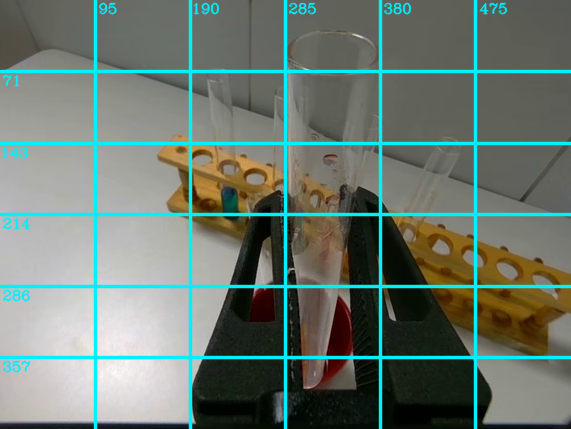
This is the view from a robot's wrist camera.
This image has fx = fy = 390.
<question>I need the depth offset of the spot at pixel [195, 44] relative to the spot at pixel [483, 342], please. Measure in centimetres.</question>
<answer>~18.1 cm</answer>
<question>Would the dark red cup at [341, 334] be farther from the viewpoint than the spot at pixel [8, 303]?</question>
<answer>no</answer>
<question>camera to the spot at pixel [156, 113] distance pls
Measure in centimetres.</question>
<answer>~56.4 cm</answer>
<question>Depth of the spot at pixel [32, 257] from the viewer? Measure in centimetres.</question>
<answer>~38.9 cm</answer>
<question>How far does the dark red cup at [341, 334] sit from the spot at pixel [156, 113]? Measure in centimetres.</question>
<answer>~43.3 cm</answer>
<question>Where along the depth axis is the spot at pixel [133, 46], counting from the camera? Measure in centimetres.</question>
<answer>~59.6 cm</answer>
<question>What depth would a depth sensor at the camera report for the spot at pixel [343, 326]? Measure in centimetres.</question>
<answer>~27.9 cm</answer>
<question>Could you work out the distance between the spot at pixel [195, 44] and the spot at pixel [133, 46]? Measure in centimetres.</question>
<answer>~11.8 cm</answer>
